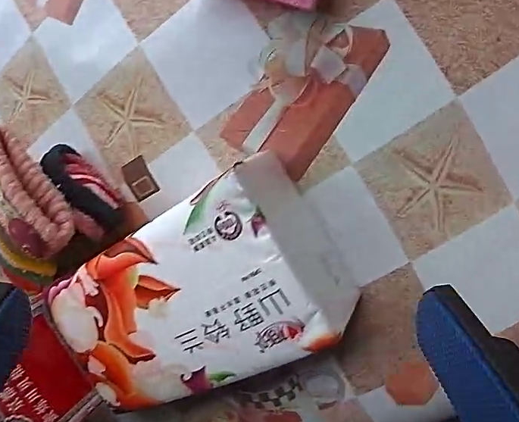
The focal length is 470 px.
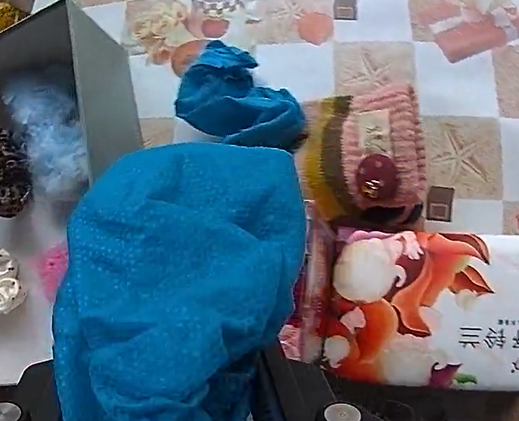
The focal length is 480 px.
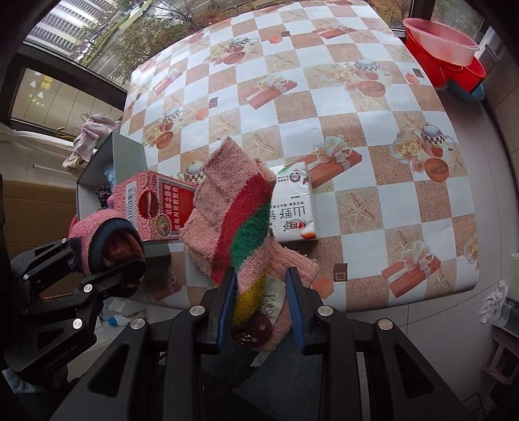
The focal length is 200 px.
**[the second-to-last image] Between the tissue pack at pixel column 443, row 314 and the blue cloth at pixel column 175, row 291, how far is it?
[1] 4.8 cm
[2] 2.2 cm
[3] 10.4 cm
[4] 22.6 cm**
4

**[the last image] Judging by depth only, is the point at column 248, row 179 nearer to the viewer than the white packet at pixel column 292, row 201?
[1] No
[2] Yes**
2

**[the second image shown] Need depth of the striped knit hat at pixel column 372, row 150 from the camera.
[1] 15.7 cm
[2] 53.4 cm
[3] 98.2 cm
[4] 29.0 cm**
4

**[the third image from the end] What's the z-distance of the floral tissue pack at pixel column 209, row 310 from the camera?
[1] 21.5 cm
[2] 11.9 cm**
1

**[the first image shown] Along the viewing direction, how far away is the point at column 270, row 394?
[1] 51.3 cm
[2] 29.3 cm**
2

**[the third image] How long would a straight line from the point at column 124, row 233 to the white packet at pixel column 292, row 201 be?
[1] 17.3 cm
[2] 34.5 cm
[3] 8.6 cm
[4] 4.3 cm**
1

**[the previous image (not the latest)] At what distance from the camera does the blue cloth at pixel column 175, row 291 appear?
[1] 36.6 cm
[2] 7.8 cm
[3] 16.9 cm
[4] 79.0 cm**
2

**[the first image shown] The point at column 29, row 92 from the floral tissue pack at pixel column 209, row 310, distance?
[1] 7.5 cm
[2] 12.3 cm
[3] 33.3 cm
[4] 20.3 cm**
4

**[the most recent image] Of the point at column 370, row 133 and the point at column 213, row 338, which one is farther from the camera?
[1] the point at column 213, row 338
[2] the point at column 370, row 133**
2

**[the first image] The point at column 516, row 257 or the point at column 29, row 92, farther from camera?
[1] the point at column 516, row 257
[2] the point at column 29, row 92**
2

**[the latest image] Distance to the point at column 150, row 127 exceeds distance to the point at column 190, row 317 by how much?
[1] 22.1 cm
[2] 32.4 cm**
2

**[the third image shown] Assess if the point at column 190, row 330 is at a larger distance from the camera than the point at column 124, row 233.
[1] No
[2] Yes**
1

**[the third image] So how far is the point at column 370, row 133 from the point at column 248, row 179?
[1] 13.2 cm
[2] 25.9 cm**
2

